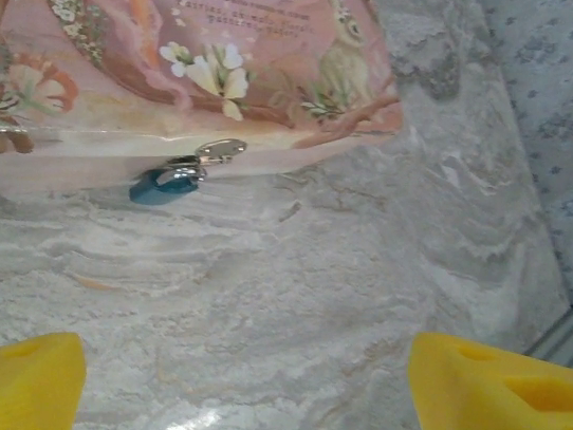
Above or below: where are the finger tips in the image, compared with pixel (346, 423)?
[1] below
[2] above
2
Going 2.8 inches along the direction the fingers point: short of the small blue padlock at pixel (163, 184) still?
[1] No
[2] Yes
2
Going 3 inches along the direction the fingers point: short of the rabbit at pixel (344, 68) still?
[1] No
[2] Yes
2
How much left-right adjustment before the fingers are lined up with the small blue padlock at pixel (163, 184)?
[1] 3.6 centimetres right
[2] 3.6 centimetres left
2
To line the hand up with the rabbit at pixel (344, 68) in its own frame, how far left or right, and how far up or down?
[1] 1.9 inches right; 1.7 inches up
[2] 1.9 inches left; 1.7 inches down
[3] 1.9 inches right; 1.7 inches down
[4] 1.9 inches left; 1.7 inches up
1
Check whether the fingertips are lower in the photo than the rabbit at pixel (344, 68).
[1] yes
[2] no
1
